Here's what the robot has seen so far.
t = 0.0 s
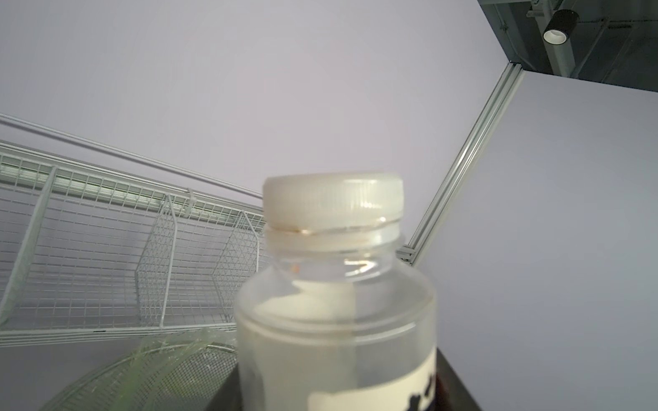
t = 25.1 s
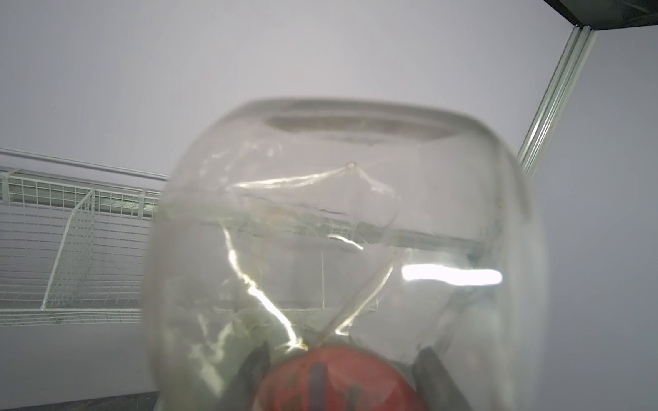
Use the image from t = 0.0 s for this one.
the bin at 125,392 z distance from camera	11in
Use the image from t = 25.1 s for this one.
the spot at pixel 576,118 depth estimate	26in
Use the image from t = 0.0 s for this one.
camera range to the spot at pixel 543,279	24in
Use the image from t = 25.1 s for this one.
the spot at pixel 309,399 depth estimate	3in
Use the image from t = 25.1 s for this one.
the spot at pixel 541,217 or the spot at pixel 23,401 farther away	the spot at pixel 541,217
